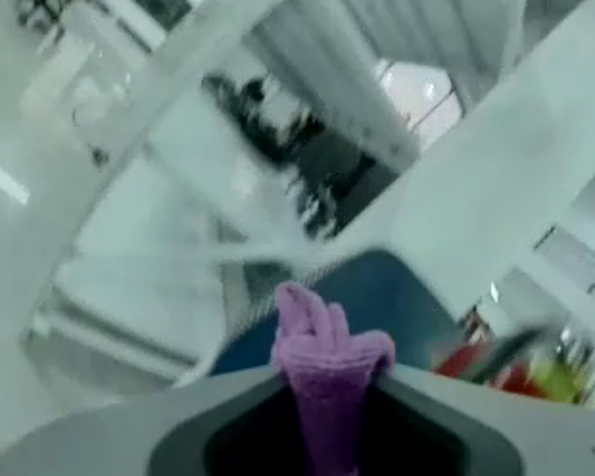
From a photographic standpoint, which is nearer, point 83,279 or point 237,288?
point 83,279

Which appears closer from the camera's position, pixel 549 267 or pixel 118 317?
pixel 118 317

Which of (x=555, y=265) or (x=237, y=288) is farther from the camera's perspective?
(x=555, y=265)

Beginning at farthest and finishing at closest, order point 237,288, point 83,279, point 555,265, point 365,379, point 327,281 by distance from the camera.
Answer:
point 555,265 > point 237,288 > point 83,279 > point 327,281 > point 365,379

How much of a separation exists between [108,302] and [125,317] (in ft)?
0.20

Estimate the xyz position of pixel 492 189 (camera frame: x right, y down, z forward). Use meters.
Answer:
(0.339, -0.083, 0.434)

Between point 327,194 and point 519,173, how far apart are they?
1119 mm

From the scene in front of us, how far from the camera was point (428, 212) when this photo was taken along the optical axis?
497mm

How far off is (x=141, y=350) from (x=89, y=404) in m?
0.20

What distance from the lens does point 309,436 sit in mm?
95

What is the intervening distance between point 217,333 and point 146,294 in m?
0.27

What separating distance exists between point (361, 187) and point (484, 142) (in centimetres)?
86.8

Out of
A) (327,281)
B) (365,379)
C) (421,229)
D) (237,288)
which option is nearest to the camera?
(365,379)

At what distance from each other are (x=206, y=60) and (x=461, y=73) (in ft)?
2.97

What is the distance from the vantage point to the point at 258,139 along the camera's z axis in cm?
131.6

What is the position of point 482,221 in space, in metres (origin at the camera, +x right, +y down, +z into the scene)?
(0.327, -0.026, 0.451)

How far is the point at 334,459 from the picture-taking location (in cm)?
9.7

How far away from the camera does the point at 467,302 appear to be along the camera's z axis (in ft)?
1.86

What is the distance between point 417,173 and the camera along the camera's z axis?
553mm

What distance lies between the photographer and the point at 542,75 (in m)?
0.44

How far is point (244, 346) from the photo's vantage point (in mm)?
357

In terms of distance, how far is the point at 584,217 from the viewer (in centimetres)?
381.5

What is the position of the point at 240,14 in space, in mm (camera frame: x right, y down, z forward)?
(-95, -339, 372)
